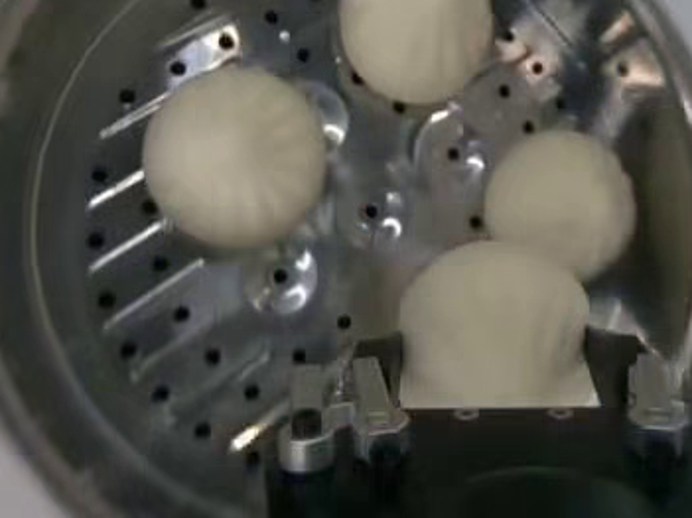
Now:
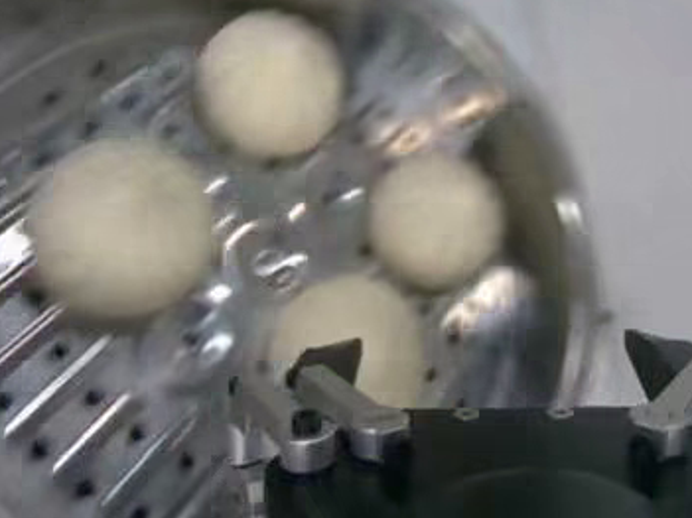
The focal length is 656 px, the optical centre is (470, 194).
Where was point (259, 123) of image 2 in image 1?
[392, 64]
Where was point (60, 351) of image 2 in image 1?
[160, 263]
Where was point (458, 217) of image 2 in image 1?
[581, 215]
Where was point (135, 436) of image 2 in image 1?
[212, 357]
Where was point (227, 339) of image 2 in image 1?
[311, 290]
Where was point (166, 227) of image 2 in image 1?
[266, 174]
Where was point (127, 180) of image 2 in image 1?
[236, 118]
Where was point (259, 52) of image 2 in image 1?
out of view
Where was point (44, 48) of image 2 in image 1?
out of view
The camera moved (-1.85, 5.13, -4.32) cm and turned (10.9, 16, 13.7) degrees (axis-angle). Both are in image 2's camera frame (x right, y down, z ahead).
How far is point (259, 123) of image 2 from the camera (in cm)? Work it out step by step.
Same point in image 1: (392, 64)
Lens distortion: small
Without the rotation = (392, 64) rotated by (-10.9, -16, -13.7) degrees = (183, 231)
Parallax in y = 231 - 123 = 108 px
Pixels from centre = 231 - 194 = 37 px
Depth = (focal length · move down - pixels from centre · move ahead) / parallax = (656 · 5.13 - 37 · (-4.32)) / 108 = (3365.28 - (-159.84)) / 108 = 3525.12 / 108 = 32.6 cm
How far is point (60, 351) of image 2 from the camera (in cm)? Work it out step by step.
Same point in image 1: (160, 263)
Lens distortion: small
Without the rotation = (160, 263) rotated by (-10.9, -16, -13.7) degrees = (-81, 540)
Parallax in y = 540 - 351 = 189 px
Pixels from centre = 540 - 194 = 346 px
Depth = (focal length · move down - pixels from centre · move ahead) / parallax = (656 · 5.13 - 346 · (-4.32)) / 189 = (3365.28 - (-1494.72)) / 189 = 4860 / 189 = 25.7 cm
